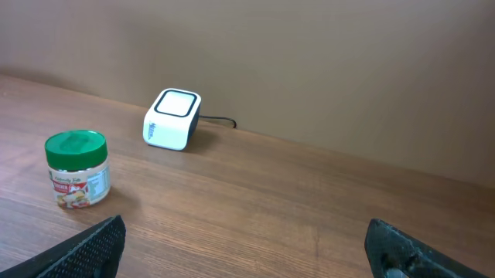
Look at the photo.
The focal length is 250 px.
Query: Tell me the actual length of the small container at <76, 151>.
A) 9.9 centimeters B) 3.0 centimeters C) 5.4 centimeters
Result: A)
Query: For this image, determine the depth of the small container at <76, 151>.
A) 29.5 centimeters B) 62.3 centimeters
Result: A)
